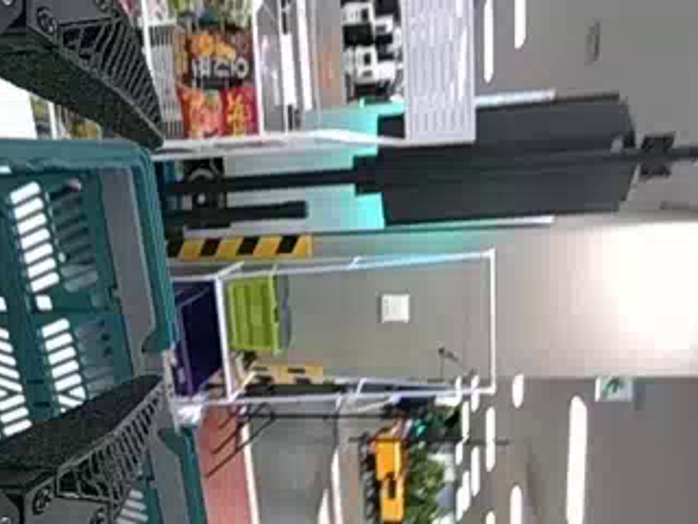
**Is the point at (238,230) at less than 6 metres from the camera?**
yes

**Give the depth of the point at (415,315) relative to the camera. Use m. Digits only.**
2.21

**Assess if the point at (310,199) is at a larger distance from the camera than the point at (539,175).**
yes

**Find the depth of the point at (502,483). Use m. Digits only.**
6.28

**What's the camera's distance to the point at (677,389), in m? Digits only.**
2.65

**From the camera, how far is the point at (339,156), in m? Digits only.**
2.16

